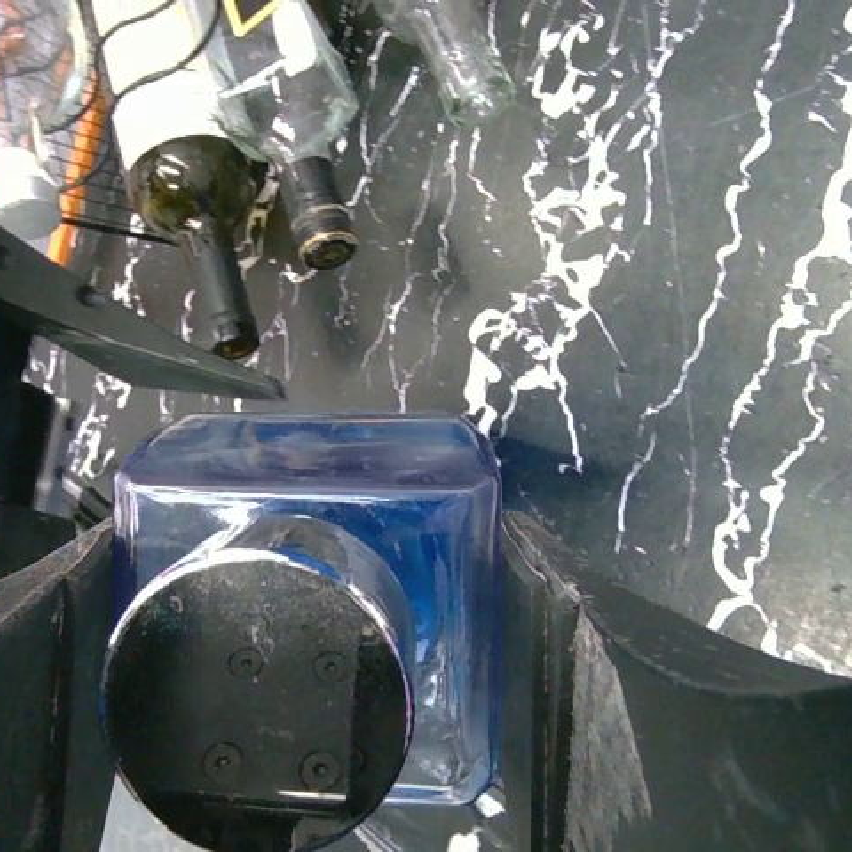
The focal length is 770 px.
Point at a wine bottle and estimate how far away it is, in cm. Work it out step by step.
Pixel: (290, 105)
Endpoints: (248, 154), (352, 92)
Size in the image = √((352 − 248)² + (154 − 92)²) = 121 px
Actual size ≈ 6.2 cm
Depth = focal length × actual size / size in the image = 770 × 6.2 / 121 = 39.5 cm
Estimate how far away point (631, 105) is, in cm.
33.3
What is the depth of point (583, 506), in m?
0.347
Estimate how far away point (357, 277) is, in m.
0.434
